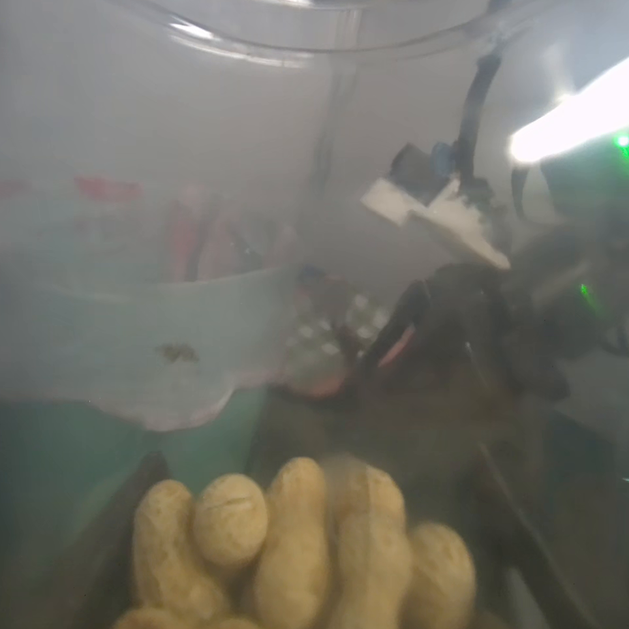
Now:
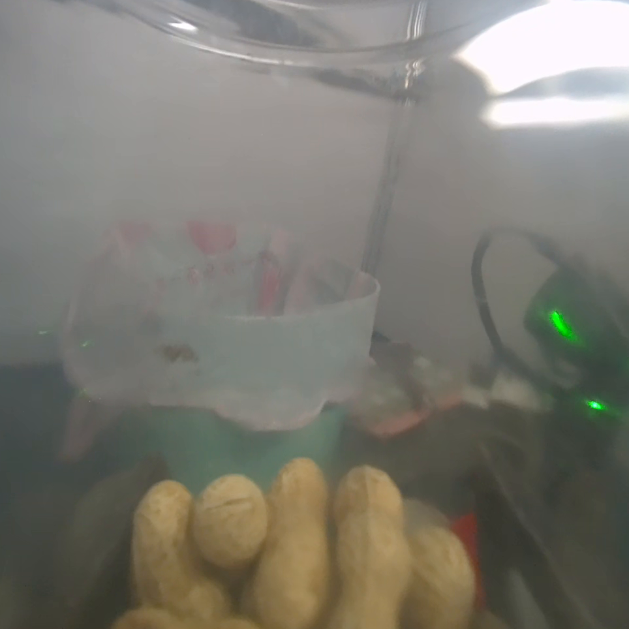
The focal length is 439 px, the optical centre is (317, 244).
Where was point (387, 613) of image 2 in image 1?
on the gripper
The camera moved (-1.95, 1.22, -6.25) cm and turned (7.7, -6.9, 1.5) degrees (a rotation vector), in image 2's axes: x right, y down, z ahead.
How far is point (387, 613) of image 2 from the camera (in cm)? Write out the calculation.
Match in image 1: it moves with the camera, so can't triangulate
Depth by eye ~ 6.7 cm
